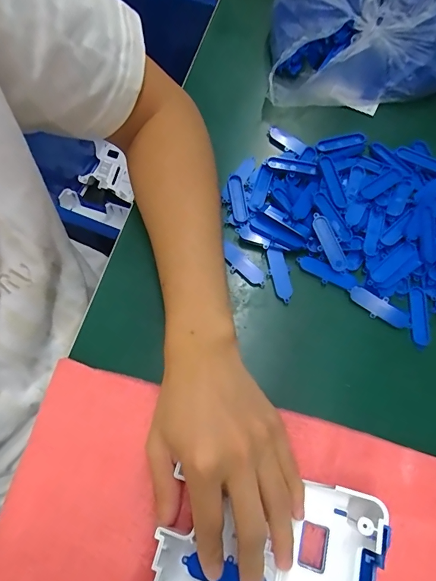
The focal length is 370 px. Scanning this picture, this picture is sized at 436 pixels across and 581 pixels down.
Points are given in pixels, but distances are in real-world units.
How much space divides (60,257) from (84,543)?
0.732ft

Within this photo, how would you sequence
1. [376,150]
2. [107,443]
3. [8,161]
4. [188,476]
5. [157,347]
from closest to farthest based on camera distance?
[188,476], [8,161], [107,443], [157,347], [376,150]

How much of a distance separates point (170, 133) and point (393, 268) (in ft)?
0.751

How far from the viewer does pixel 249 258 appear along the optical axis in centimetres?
34.3

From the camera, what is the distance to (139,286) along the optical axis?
1.117 ft

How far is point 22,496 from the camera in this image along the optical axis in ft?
0.889

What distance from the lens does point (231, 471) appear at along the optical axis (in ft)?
0.706

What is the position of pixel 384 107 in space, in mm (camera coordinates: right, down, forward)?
(185, -203, 411)

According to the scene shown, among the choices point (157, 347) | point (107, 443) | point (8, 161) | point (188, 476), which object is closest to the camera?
point (188, 476)

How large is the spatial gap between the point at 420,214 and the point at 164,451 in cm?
29.4

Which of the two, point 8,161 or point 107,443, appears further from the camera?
point 107,443

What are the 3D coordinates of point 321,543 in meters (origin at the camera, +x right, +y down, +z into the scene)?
(0.073, 0.179, 0.261)

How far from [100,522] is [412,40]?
1.667ft

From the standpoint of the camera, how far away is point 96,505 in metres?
0.270

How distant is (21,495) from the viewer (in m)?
0.271

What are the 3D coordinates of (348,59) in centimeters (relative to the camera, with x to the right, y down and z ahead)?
(12.6, -22.4, 35.9)

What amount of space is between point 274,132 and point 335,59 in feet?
0.282

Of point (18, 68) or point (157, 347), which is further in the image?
point (157, 347)

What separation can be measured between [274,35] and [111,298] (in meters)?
0.348

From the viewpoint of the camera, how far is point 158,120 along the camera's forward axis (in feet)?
1.067

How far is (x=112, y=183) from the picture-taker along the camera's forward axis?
0.940 metres

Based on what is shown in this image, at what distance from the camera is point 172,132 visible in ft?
1.072

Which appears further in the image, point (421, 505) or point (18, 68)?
point (421, 505)
